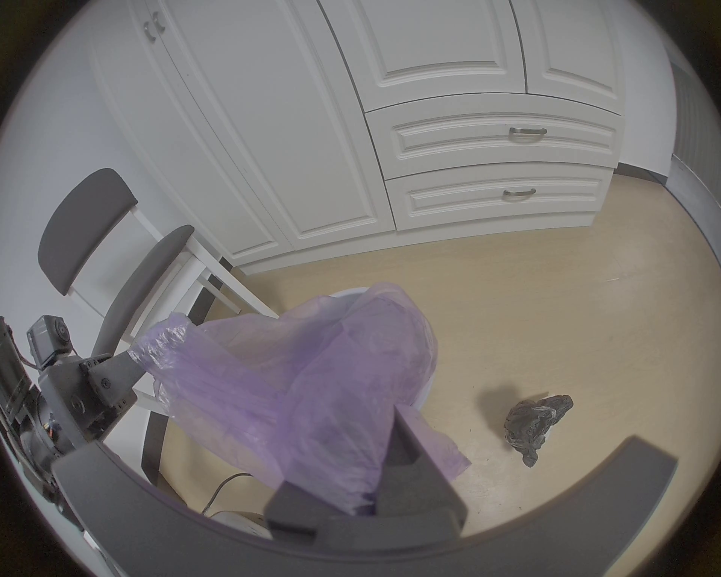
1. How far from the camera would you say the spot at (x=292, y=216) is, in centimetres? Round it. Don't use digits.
sixty-two centimetres
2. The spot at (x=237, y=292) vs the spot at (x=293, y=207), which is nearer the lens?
the spot at (x=237, y=292)
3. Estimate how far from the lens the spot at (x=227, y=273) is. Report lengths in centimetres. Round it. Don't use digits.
thirty-nine centimetres
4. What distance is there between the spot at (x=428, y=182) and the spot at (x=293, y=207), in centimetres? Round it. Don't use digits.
forty-two centimetres
